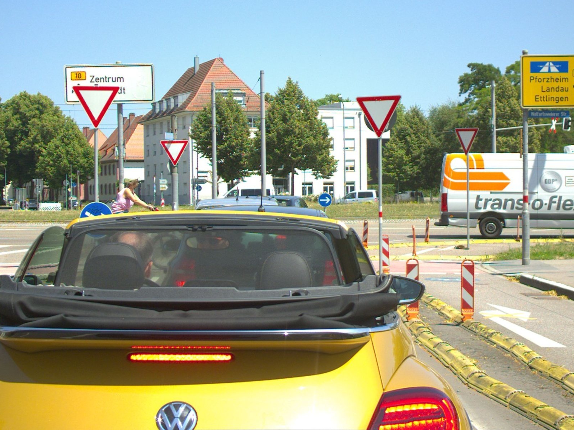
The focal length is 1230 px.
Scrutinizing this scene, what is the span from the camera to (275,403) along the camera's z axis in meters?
3.38

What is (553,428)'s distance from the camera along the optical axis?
26.4 ft

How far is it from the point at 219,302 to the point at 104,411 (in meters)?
1.32

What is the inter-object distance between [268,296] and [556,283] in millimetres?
16006

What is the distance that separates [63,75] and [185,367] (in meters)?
22.3

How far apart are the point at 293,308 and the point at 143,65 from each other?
72.1 feet

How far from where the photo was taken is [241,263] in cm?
464

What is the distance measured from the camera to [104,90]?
21.2 metres

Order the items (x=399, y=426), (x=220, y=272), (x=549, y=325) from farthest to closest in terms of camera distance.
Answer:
(x=549, y=325) → (x=220, y=272) → (x=399, y=426)

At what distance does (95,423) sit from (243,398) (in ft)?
1.35

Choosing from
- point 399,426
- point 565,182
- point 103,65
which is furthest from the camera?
point 565,182

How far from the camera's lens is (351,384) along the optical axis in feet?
11.5

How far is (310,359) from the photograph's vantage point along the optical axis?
3.34 meters

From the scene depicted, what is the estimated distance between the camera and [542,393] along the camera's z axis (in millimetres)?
9556

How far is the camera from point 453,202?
125 feet

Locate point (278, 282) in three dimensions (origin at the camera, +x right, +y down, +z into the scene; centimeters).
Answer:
(-3, 25, 463)

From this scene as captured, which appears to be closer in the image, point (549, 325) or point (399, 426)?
point (399, 426)

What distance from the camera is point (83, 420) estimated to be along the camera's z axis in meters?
3.37

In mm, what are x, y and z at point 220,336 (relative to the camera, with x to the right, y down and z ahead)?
(-195, 357, 3627)

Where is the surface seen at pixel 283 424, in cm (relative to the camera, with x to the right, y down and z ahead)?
(-1, 57, 339)

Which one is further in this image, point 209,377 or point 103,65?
point 103,65

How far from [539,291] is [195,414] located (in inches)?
678

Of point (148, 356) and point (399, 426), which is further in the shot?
point (399, 426)
